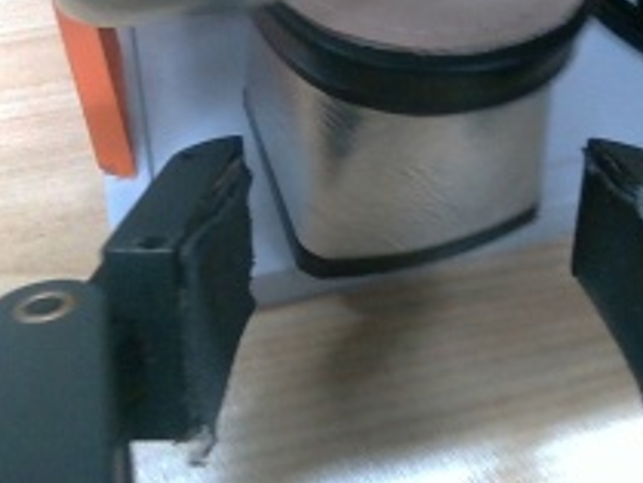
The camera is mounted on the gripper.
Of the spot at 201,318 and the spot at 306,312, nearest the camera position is the spot at 201,318.
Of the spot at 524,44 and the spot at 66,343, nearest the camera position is the spot at 66,343.
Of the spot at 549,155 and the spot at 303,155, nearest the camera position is the spot at 303,155.
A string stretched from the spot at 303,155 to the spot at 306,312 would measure 5 cm.
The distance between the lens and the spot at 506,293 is 14 cm.
